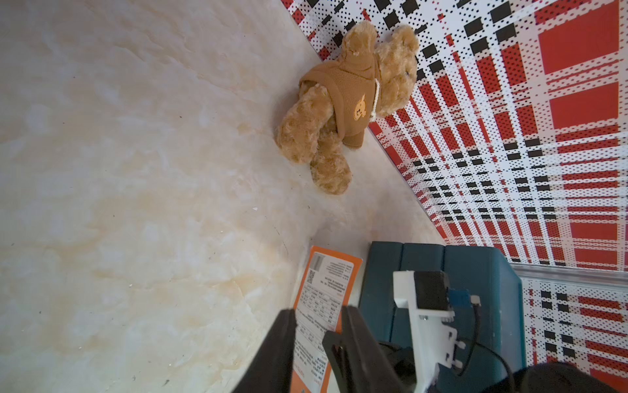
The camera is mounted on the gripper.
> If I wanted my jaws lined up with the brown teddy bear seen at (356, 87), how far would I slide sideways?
right: 66 mm
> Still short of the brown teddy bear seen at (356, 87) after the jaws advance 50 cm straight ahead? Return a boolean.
false
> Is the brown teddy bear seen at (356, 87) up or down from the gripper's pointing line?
up
